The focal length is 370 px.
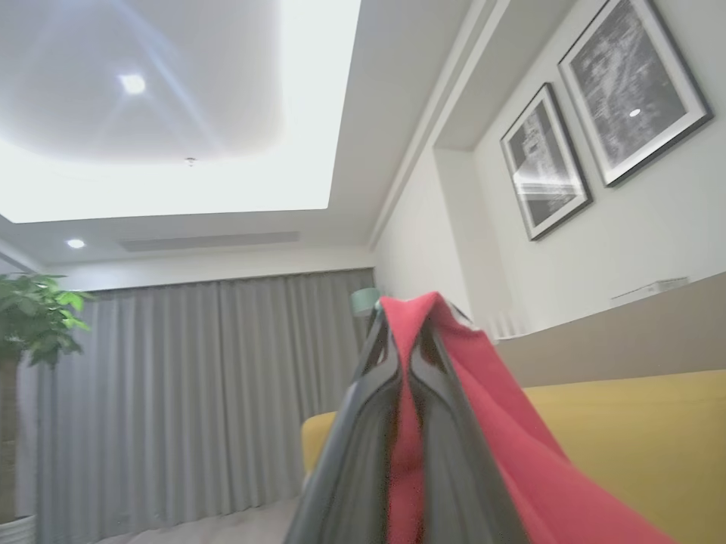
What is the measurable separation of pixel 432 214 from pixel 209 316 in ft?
7.79

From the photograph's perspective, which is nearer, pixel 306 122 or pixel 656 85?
pixel 656 85

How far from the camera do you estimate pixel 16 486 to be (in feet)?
7.67

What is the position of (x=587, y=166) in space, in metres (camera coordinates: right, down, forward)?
(0.925, -0.438, 1.446)

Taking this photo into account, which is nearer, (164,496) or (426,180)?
(426,180)

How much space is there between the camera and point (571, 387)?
3.298 feet

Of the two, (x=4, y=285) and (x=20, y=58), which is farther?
(x=4, y=285)

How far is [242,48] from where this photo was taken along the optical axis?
1913 mm

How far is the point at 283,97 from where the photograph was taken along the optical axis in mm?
2220

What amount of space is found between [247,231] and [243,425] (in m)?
1.73

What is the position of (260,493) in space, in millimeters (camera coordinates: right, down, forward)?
(-868, 1887, 3127)

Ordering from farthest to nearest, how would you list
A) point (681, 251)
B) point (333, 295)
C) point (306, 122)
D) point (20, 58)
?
1. point (333, 295)
2. point (306, 122)
3. point (20, 58)
4. point (681, 251)

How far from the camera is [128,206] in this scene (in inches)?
114.17

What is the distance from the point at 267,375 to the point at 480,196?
2487mm

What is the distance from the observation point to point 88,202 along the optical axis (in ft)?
9.35

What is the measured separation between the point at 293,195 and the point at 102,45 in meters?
1.50

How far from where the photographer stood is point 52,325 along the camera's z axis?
267.1 centimetres

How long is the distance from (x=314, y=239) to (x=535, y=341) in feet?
8.94

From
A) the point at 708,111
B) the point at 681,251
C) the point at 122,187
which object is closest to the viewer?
the point at 708,111

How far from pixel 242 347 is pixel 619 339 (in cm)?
318.1

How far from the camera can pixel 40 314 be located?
2615mm

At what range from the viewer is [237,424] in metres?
3.31

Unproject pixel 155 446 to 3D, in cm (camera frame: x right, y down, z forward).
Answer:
(-171.8, 145.1, 314.3)
